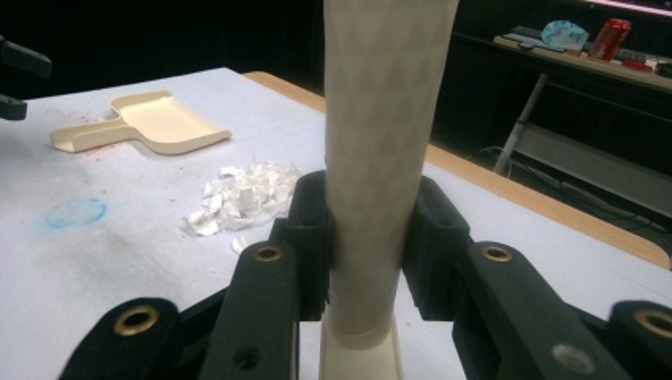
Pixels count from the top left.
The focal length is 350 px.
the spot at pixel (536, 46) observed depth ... 109.1 cm.
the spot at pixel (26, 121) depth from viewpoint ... 45.2 cm.
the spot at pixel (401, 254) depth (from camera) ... 9.3 cm.
